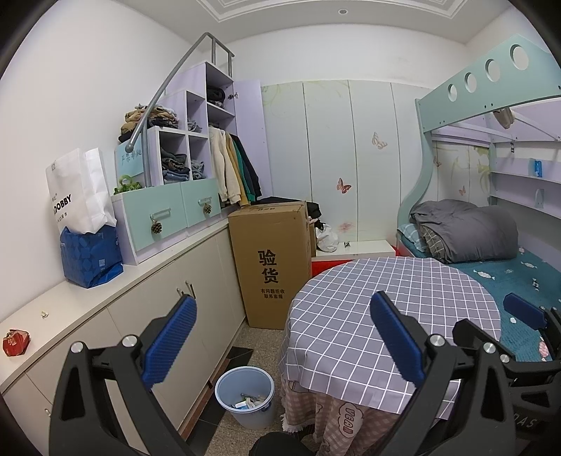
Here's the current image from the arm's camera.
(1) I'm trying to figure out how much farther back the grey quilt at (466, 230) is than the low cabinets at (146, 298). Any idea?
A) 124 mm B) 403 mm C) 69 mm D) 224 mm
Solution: B)
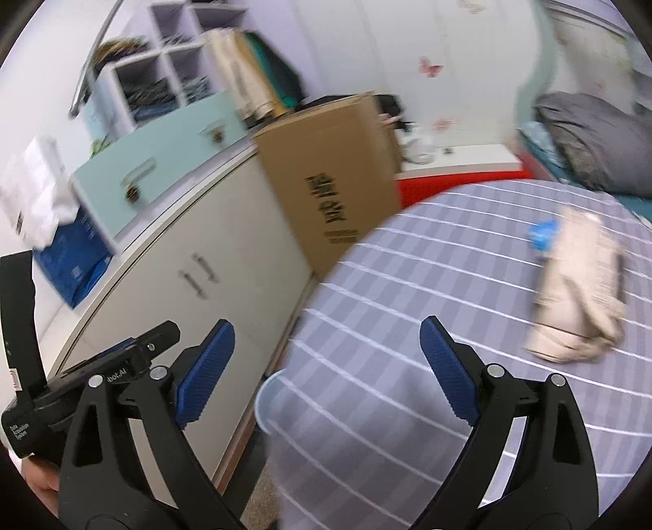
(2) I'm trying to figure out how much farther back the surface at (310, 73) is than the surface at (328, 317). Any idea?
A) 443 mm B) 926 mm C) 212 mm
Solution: B)
